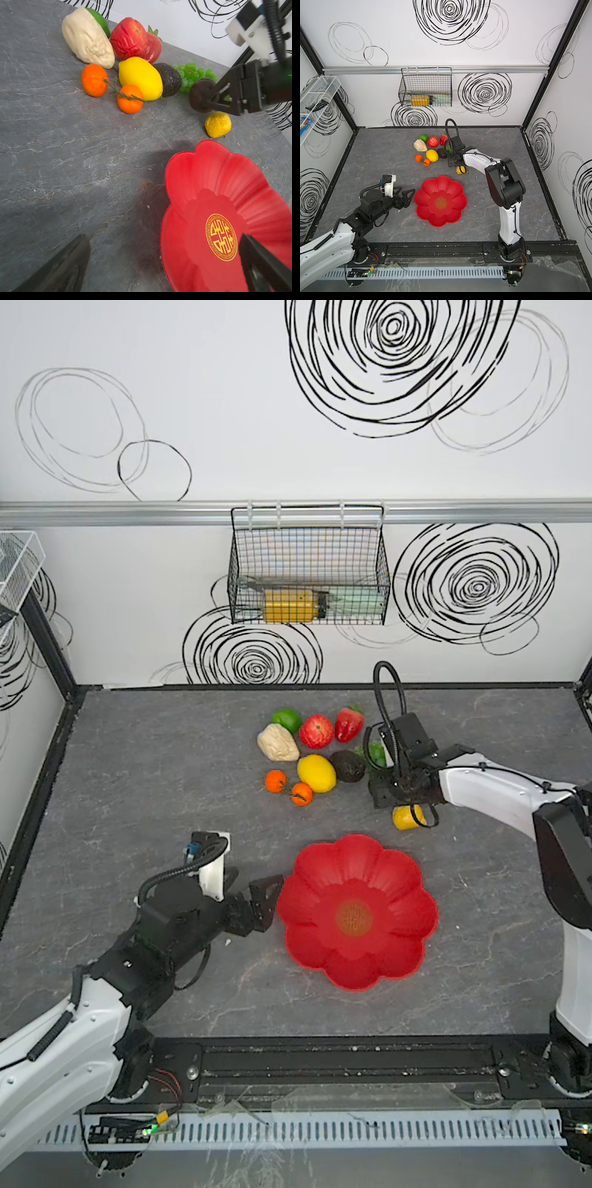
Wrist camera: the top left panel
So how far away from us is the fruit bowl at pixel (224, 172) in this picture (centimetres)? approx. 28.4 cm
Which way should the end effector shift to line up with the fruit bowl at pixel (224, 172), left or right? right
